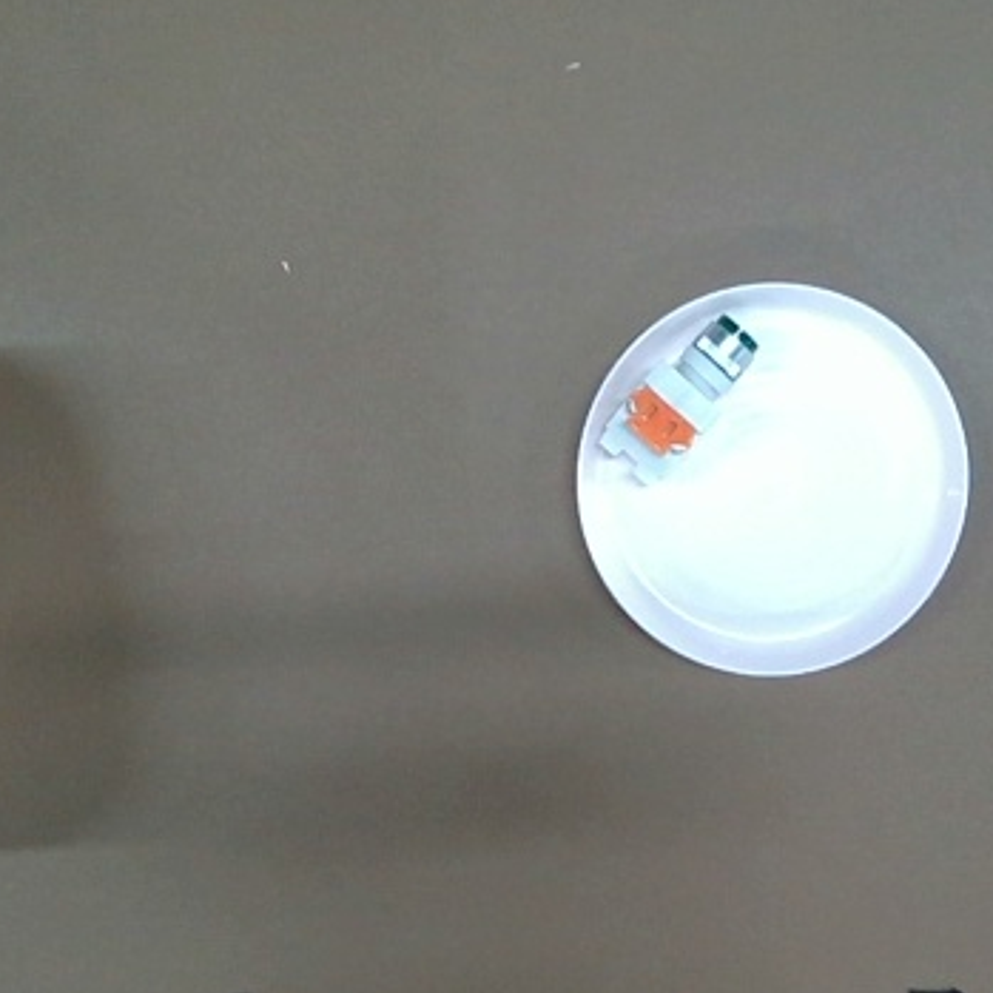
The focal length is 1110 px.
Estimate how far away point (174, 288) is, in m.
0.535
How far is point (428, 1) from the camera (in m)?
0.512
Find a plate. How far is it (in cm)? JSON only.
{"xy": [803, 530], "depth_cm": 53.7}
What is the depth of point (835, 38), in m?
0.507
